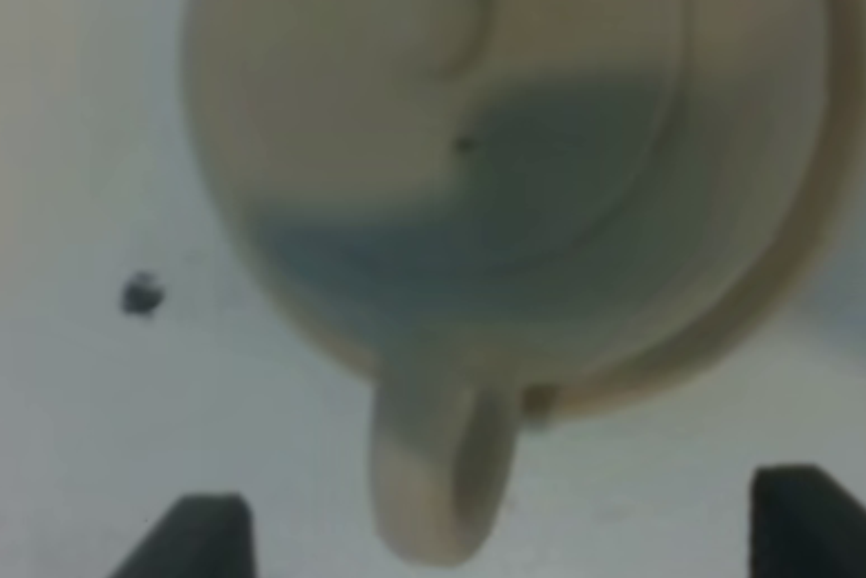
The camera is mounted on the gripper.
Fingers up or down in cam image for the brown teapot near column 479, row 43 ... Up
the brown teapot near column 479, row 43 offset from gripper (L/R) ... 0.004 meters right
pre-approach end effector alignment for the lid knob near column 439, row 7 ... 0.001 meters left, 0.034 meters up
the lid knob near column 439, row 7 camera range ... 0.158 meters
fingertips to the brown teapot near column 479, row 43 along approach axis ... 0.053 meters
